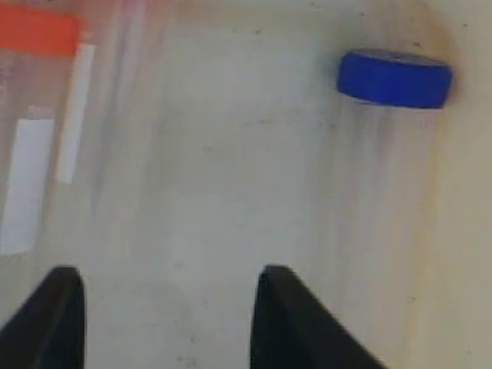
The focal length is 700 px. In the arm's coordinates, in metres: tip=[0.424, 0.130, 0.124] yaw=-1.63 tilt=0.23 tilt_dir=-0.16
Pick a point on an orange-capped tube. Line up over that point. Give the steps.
Orange-capped tube: pixel (19, 25)
Going straight down, the gripper lands at: (158, 177)
Offset right in the picture ~ -0.043 m
Offset up in the picture ~ 0.051 m
Picture right, in the arm's axes = (cos(yaw), sin(yaw)) = (cos(-1.63), sin(-1.63)) = (-0.059, -0.998)
Picture up, in the arm's axes = (-sin(yaw), cos(yaw)) = (0.998, -0.059)
Move = offset right * picture right + offset up * picture up = -0.043 * (-0.059, -0.998) + 0.051 * (0.998, -0.059) = (0.053, 0.040) m
New position = tip + move = (0.424, 0.130) + (0.053, 0.040) = (0.477, 0.170) m
Length of the move = sqrt(0.053**2 + 0.040**2) = 0.066 m
Already lined up (within 0.02 m)? 0.066 >= 0.02, so no
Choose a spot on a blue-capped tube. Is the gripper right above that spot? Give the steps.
Blue-capped tube: pixel (396, 77)
Going straight down, the gripper lands at: (158, 177)
Offset right in the picture ~ 0.072 m
Offset up in the picture ~ 0.037 m
Picture right, in the arm's axes = (cos(yaw), sin(yaw)) = (cos(-1.63), sin(-1.63)) = (-0.059, -0.998)
Picture up, in the arm's axes = (-sin(yaw), cos(yaw)) = (0.998, -0.059)
Move = offset right * picture right + offset up * picture up = 0.072 * (-0.059, -0.998) + 0.037 * (0.998, -0.059) = (0.033, -0.074) m
New position = tip + move = (0.424, 0.130) + (0.033, -0.074) = (0.457, 0.056) m
Length of the move = sqrt(0.033**2 + (-0.074)**2) = 0.081 m
Lined up (within 0.02 m)? 0.081 >= 0.02, so no
